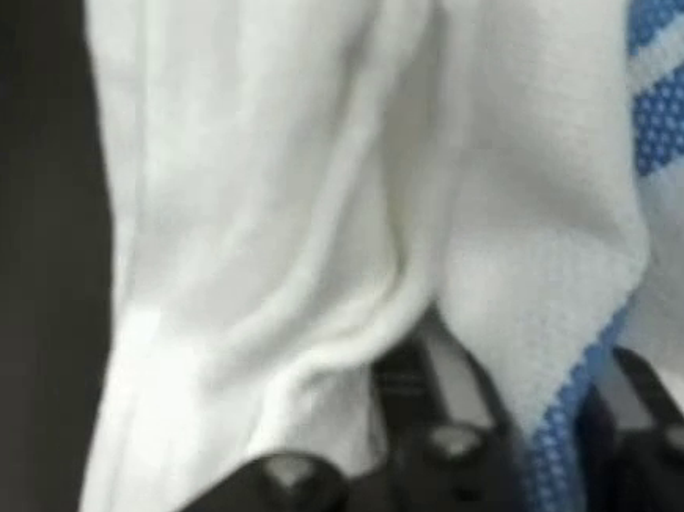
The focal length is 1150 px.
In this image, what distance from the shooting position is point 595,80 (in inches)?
5.61

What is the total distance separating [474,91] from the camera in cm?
14.5

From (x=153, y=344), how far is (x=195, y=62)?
3.9 cm

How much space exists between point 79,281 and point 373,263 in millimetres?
46

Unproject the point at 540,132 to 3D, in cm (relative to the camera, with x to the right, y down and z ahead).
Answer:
(2.4, -1.5, 14.5)

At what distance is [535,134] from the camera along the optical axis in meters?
0.145

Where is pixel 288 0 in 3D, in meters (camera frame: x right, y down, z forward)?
(-0.007, -0.031, 0.139)

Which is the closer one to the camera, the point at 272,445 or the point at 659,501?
the point at 659,501

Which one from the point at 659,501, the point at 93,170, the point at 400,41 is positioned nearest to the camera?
the point at 659,501

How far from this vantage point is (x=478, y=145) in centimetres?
14.7

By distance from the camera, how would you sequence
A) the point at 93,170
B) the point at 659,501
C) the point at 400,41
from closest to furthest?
the point at 659,501 → the point at 400,41 → the point at 93,170

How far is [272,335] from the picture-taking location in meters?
0.151

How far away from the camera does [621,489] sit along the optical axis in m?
0.134

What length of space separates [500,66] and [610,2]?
15 millimetres

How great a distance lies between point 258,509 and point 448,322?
4.7 centimetres

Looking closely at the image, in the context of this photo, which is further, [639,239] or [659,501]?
[639,239]

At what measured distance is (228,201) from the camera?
0.146 m

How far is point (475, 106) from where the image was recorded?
5.72 inches

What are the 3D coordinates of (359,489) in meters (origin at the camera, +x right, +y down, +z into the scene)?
(0.002, 0.026, 0.128)

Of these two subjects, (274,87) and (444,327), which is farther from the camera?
(444,327)

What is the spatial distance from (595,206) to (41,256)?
7.8cm

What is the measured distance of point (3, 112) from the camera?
15.3 cm
